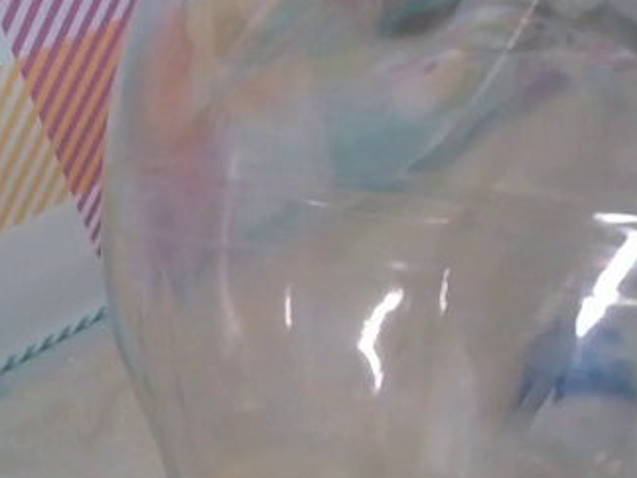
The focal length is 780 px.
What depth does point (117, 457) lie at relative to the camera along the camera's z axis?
41.5 cm

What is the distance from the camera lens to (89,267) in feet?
1.578

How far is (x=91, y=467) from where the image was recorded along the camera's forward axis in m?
0.411

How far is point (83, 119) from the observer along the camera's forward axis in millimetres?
425

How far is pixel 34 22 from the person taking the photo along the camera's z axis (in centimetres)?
38.2

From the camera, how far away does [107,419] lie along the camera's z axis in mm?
432

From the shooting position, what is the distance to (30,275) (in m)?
0.458

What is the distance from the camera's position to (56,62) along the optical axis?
1.308 ft

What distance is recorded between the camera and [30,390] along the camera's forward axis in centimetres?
45.1
